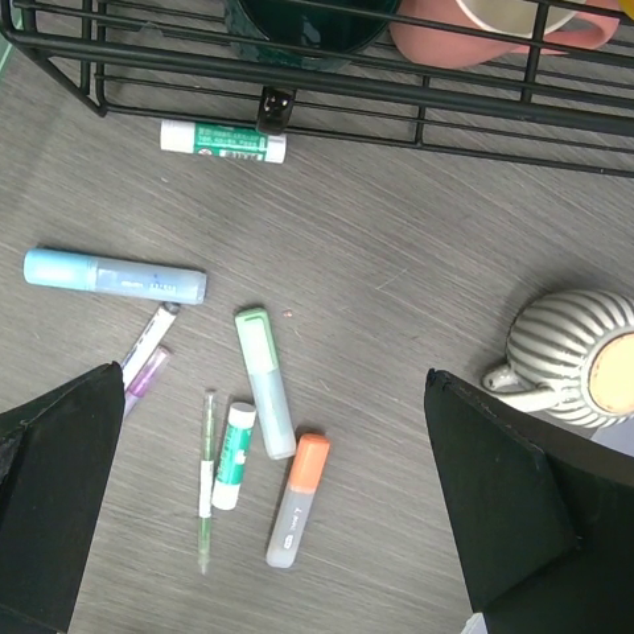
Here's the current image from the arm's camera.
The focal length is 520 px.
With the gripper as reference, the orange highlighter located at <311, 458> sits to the right.
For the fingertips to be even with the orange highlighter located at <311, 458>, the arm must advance 9 centimeters.
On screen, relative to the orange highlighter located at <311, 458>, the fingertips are higher.
